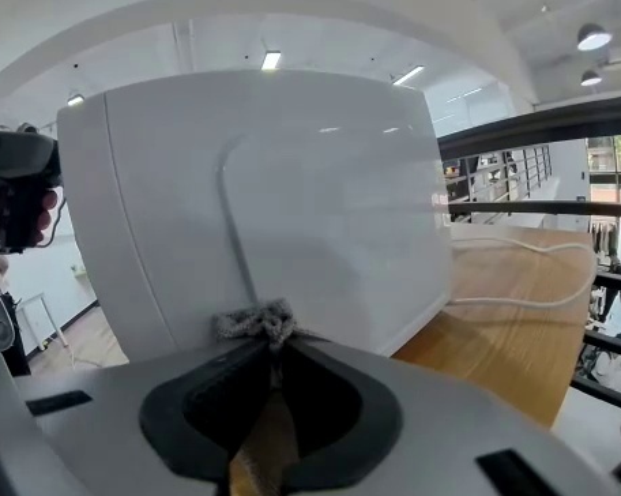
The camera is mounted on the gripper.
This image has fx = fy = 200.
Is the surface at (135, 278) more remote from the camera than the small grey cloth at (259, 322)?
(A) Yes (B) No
B
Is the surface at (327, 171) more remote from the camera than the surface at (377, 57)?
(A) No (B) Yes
A
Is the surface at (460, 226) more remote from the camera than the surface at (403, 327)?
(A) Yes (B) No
A
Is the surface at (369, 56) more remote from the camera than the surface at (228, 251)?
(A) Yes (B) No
A
